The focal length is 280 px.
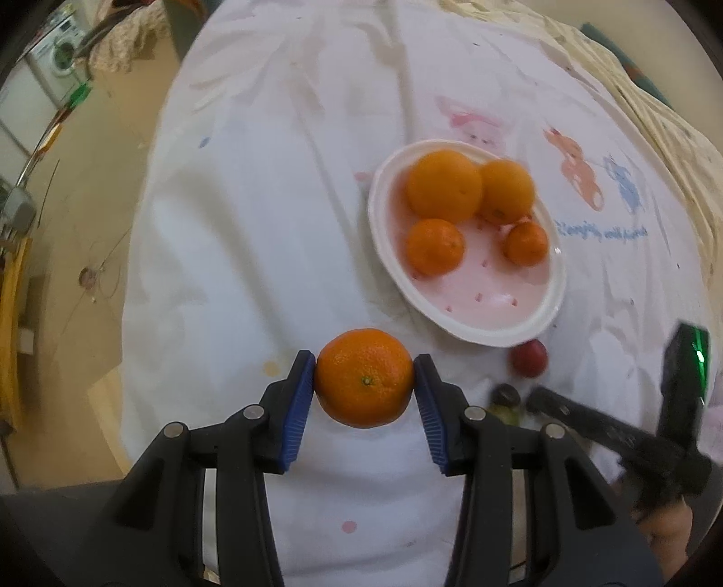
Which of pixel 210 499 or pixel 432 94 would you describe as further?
pixel 432 94

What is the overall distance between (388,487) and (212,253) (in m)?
0.204

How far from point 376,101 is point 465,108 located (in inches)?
4.76

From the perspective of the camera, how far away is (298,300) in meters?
0.180

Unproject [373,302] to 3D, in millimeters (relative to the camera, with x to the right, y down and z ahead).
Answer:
(7, 9, 197)

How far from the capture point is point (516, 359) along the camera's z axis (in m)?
0.203

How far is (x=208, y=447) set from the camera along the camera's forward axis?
63mm

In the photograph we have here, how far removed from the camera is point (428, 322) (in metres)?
0.201

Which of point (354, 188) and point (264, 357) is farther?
point (354, 188)

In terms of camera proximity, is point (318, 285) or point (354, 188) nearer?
point (318, 285)

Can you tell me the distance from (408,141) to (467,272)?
0.453ft

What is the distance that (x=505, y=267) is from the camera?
0.775 ft

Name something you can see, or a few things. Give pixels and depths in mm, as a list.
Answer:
- plate (467, 332): 188 mm
- mandarin (363, 377): 100 mm

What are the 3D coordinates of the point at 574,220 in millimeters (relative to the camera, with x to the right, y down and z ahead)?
(251, -83, 254)

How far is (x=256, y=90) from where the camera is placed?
0.703 feet

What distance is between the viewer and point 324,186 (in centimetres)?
21.0

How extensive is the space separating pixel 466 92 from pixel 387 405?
1.265ft

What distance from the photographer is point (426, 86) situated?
27.8 cm
